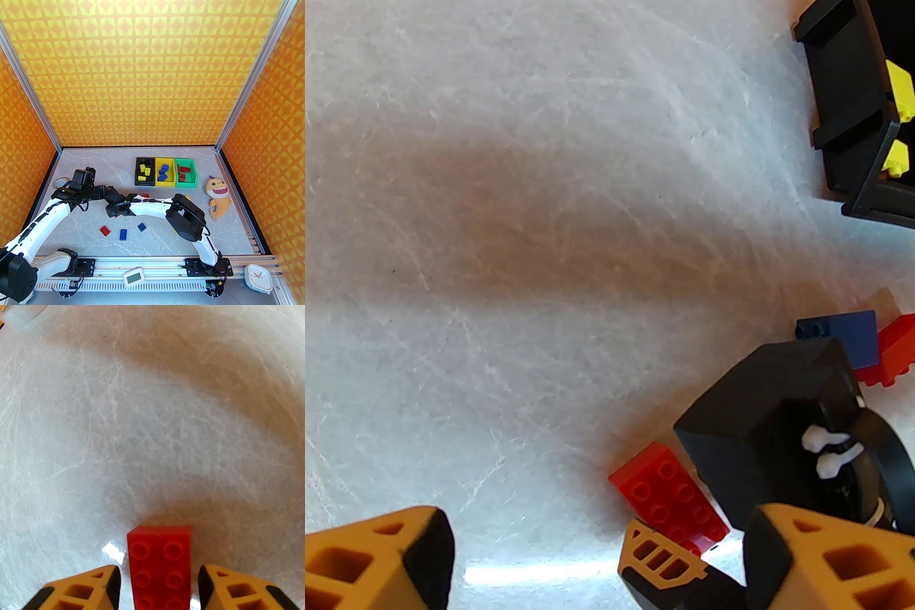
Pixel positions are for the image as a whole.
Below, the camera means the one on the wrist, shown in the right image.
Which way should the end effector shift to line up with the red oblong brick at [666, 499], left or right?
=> right
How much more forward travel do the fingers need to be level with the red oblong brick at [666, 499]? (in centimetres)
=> 8.4
